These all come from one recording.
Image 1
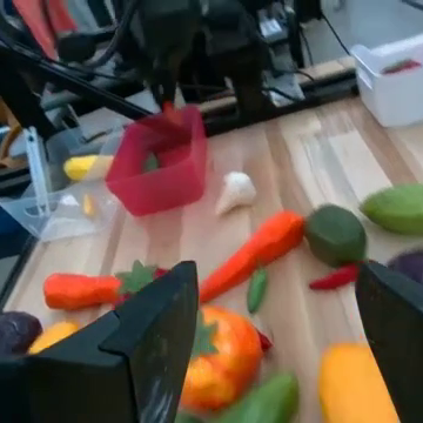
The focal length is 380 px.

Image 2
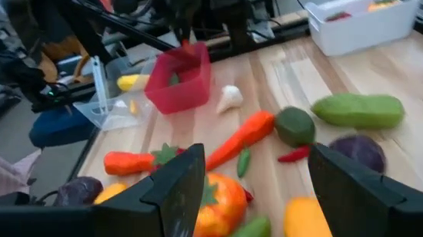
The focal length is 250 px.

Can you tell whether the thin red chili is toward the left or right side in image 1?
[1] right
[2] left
[1]
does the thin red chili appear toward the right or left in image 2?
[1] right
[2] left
[1]
